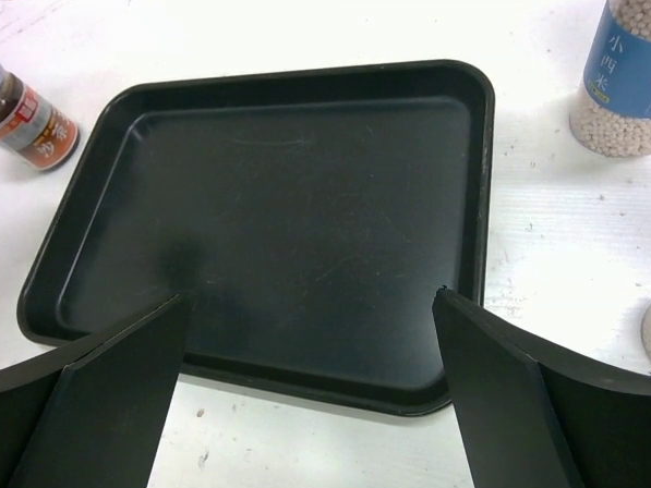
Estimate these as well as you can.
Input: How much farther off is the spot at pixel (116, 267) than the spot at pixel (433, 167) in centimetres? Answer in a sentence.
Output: Relative to the spot at pixel (433, 167), the spot at pixel (116, 267) is further back by 4.7 cm.
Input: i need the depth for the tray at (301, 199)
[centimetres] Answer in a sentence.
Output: The estimated depth of the tray at (301, 199) from the camera is 31.9 cm.
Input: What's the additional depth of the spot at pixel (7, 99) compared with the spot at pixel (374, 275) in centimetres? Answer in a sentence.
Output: The spot at pixel (7, 99) is more remote from the camera than the spot at pixel (374, 275) by 8.0 cm.
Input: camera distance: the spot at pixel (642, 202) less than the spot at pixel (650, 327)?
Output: nope
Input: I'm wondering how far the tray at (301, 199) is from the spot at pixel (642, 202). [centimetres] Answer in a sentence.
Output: The 3D distance between the spot at pixel (642, 202) and the tray at (301, 199) comes to 21.6 cm.
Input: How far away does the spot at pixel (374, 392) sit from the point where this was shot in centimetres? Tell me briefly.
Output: The spot at pixel (374, 392) sits 24.6 cm from the camera.
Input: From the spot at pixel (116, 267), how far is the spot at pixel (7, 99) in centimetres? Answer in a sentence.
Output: distance from the spot at pixel (116, 267) to the spot at pixel (7, 99) is roughly 17.3 cm
